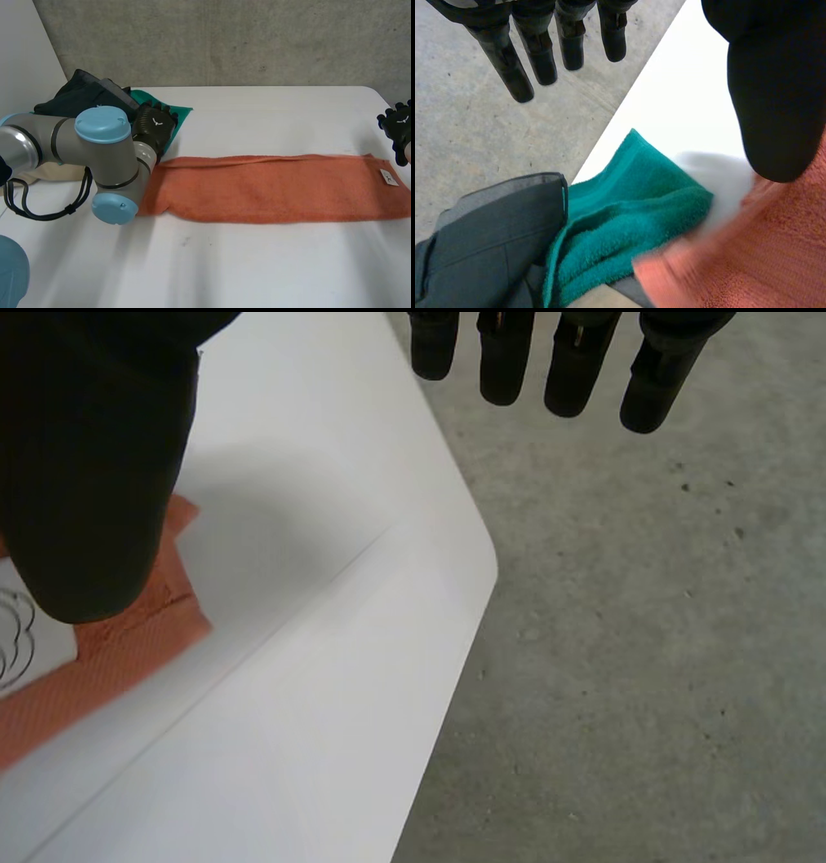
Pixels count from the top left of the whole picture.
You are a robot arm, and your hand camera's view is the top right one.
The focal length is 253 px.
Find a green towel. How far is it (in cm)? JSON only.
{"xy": [627, 218], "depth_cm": 19.8}
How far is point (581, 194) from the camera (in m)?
0.41
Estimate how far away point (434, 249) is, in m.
0.20
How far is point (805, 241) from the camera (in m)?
0.14
